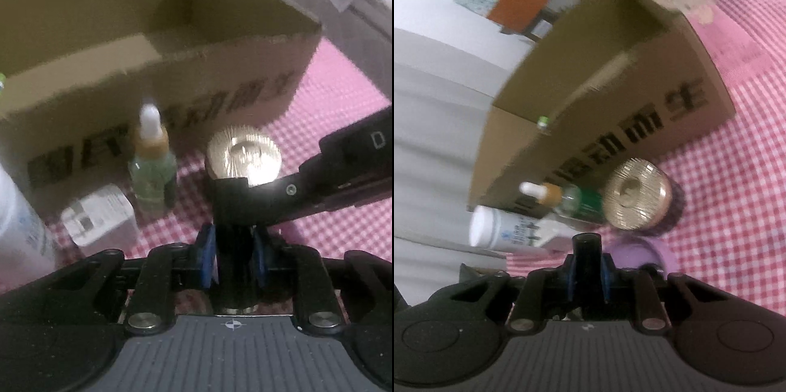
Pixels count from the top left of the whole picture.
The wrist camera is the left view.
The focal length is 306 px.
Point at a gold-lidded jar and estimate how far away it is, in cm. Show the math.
Position in the image: (244, 157)
Endpoints: (206, 148), (281, 161)
Span in the image = sqrt((281 - 206)^2 + (161 - 148)^2) = 76 px
Physical span ≈ 5.6 cm
Distance from the camera = focal length * physical span / span in the image = 306 * 5.6 / 76 = 22.5 cm
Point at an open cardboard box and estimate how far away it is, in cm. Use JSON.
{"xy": [79, 26], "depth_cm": 30.0}
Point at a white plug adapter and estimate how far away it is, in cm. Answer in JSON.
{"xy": [100, 218], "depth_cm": 16.7}
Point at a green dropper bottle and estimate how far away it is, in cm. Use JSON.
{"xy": [151, 169], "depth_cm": 18.1}
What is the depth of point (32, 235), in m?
0.137
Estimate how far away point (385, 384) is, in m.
0.039
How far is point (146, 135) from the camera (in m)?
0.165
